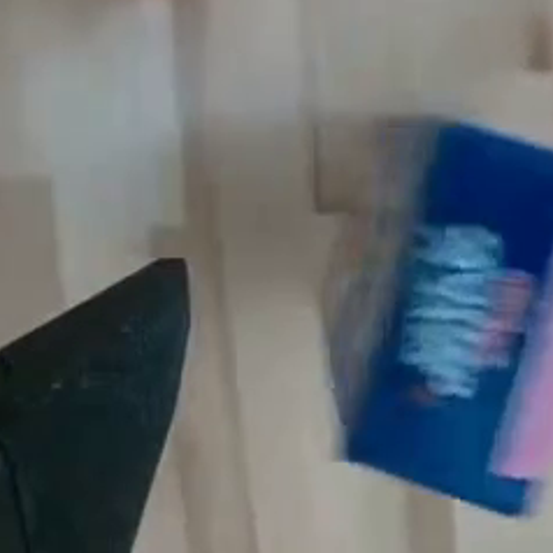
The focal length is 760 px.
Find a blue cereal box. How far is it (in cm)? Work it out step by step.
Location: (477, 314)
Endpoints: (407, 480), (513, 138)
Span in pixels = sqrt((513 - 407)**2 + (480 - 138)**2) = 358 px
True span ~ 6.9 cm
Distance = focal length * true span / span in pixels = 760 * 6.9 / 358 = 14.6 cm
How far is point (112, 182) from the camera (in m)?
0.260
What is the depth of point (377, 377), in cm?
14.6
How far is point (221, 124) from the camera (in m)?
0.261
